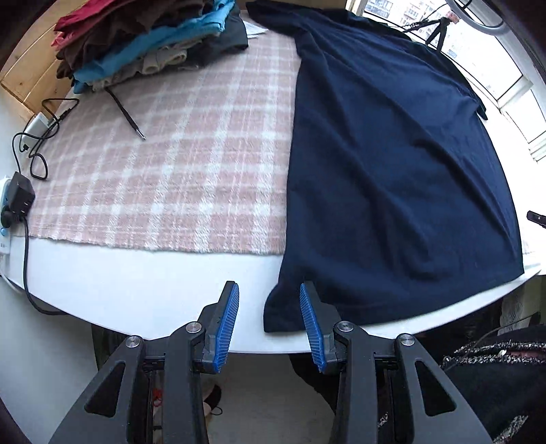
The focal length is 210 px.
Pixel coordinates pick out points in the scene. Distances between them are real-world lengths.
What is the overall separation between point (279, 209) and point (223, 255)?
5.6cm

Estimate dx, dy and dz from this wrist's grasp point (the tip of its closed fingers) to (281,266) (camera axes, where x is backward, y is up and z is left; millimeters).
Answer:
(-19, 8, -7)

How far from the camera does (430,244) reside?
6.35 inches

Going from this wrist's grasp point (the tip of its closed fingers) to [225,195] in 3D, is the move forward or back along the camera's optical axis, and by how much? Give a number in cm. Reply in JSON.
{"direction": "forward", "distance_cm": 3.0}

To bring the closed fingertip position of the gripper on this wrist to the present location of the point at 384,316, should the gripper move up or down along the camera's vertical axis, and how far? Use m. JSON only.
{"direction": "down", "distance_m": 0.038}

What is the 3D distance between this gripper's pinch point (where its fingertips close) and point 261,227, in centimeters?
4.6

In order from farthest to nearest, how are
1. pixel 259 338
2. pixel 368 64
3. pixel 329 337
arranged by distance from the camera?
pixel 368 64, pixel 259 338, pixel 329 337

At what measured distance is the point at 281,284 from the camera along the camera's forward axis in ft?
0.479

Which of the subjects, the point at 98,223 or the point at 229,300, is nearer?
the point at 229,300

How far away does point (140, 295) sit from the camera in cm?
13.9

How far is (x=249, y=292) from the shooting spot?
0.149 m

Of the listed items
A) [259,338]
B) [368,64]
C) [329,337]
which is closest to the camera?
[329,337]

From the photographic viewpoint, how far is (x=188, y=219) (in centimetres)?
15.4

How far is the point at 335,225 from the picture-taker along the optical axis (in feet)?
0.529

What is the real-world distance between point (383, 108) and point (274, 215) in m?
0.200

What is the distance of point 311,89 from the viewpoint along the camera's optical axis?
0.199m

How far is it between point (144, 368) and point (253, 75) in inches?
10.79

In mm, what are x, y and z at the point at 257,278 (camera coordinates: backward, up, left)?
(-152, -36, 10)

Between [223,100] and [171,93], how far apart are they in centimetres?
6.8

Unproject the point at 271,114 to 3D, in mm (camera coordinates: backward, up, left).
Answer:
(-183, 111, 0)

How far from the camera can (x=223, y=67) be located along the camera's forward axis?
198 mm

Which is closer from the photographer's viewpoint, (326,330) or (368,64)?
(326,330)

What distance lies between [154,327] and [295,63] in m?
0.325

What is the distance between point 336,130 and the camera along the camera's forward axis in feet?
0.606

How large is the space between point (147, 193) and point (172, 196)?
26 millimetres

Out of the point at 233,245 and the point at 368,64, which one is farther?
the point at 368,64

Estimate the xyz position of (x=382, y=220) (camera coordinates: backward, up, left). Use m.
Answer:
(-0.164, 0.007, -0.096)
